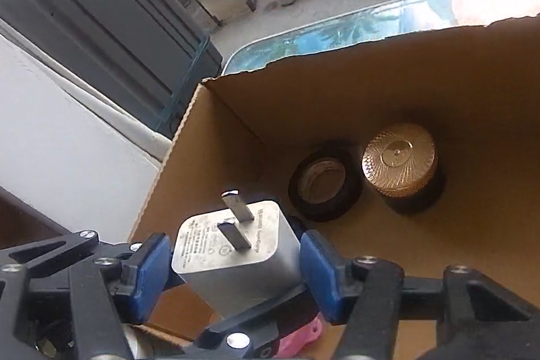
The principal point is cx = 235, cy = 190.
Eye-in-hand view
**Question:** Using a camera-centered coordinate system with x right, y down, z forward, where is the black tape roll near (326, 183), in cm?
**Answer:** 8.2, 3.5, 36.6

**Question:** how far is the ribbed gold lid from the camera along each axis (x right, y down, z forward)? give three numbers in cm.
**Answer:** 12.4, 1.0, 29.5

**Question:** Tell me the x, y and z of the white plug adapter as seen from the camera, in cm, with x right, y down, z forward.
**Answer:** 0.2, 3.6, 13.3

